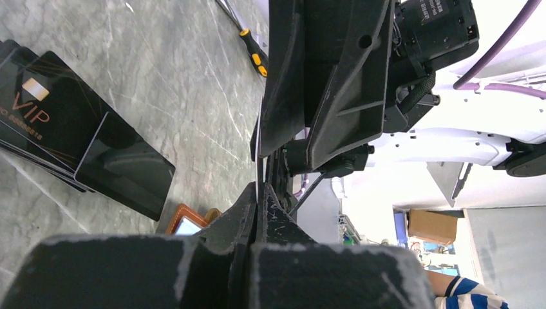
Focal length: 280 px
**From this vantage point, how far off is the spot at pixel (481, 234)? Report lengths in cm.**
225.5

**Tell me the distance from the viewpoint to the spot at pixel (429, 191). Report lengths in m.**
2.038

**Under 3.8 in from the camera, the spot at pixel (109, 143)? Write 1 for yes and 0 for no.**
0

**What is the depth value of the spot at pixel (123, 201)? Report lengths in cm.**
20.3

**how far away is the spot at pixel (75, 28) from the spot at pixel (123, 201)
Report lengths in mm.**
127

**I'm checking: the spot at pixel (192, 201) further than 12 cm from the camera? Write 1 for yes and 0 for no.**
1

